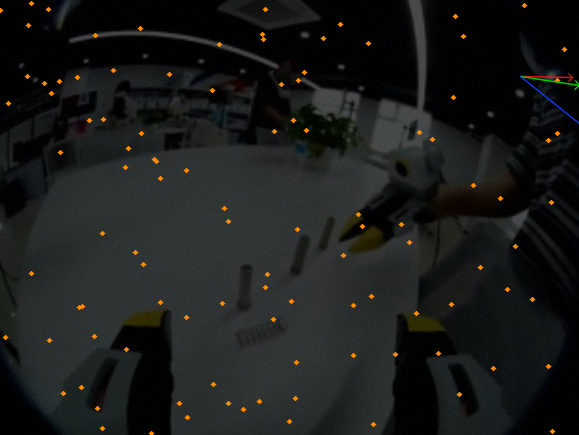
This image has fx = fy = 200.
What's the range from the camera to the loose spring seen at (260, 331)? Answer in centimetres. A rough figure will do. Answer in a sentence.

I'd say 17 cm.

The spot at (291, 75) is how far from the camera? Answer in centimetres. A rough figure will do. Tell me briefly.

125 cm or so.

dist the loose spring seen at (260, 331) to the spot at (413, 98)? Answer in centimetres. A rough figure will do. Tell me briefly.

roughly 543 cm

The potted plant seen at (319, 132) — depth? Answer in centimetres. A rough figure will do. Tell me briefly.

88 cm from the camera.

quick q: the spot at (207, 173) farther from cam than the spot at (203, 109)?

no

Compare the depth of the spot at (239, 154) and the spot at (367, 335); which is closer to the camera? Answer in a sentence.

The spot at (367, 335) is in front.

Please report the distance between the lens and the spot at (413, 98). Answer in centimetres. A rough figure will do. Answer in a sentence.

It's about 345 cm away.

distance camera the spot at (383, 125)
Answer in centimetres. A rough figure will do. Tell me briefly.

Somewhere near 417 cm.

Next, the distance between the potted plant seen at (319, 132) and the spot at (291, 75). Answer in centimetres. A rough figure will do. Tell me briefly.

Around 81 cm.

